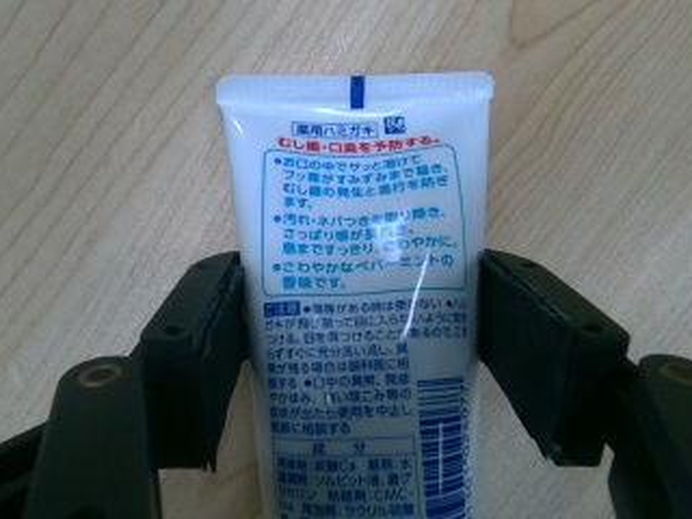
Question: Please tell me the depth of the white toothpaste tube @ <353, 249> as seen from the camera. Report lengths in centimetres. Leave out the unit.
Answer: 9.5

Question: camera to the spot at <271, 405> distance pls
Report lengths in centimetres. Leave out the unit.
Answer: 8.9

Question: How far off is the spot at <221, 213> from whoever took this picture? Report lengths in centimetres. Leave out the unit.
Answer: 10.8

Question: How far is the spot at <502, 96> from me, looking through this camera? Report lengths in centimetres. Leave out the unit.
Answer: 11.4

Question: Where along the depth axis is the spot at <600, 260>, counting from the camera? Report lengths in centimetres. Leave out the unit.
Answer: 11.7

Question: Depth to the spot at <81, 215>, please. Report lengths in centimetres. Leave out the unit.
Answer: 10.5

